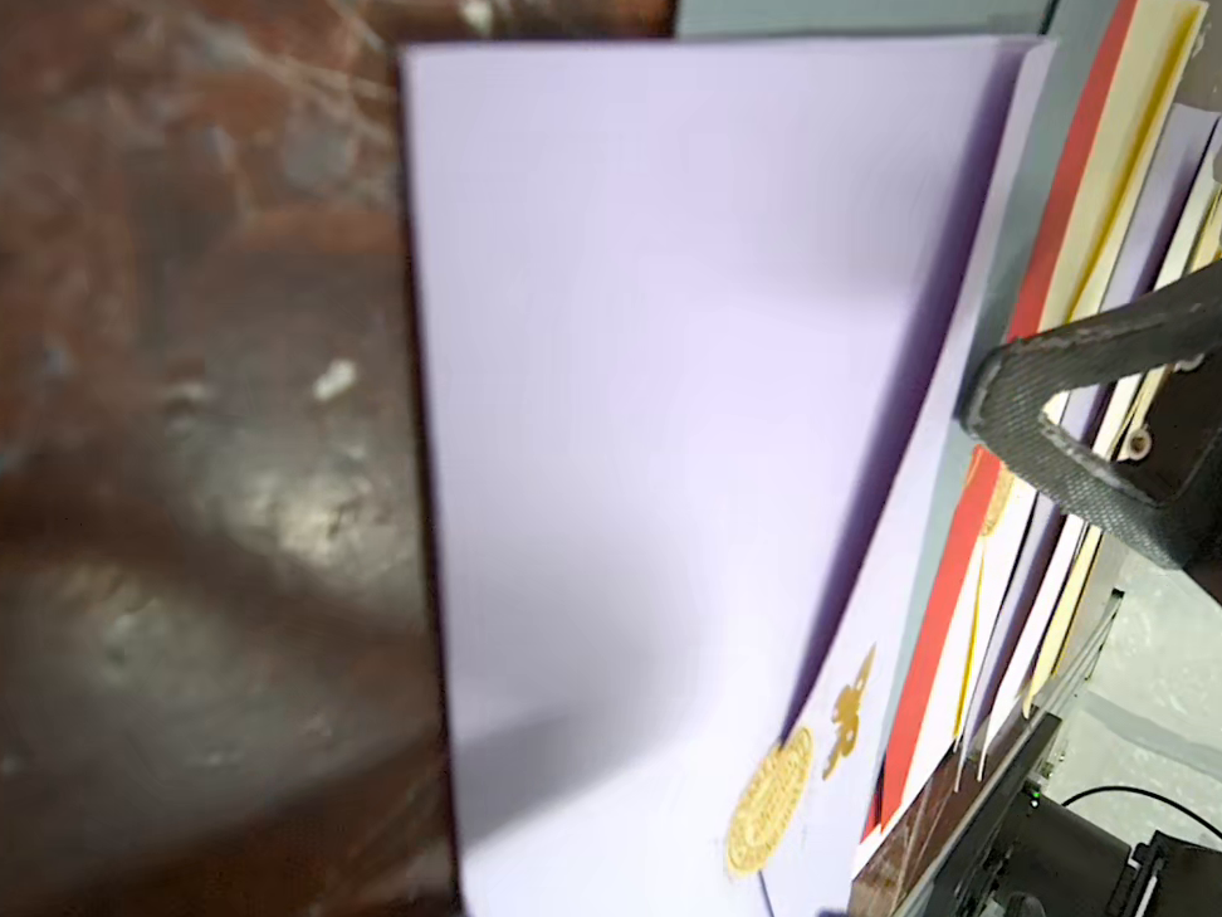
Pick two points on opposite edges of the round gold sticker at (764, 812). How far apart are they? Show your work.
Physical span ≈ 2.8 cm
Opposite edges: (734, 875), (806, 729)
Span in the image = sqrt((806 - 734)^2 + (875 - 729)^2) = 163 px
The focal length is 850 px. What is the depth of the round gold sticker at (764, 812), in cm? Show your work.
Depth = focal length * physical span / span in the image = 850 * 2.8 / 163 = 14.6 cm
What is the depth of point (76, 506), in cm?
4.9
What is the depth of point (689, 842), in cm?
13.4
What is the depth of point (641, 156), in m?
0.07
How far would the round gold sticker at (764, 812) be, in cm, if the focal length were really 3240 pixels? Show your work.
Depth = focal length * physical span / span in the image = 3240 * 2.8 / 163 = 55.7 cm
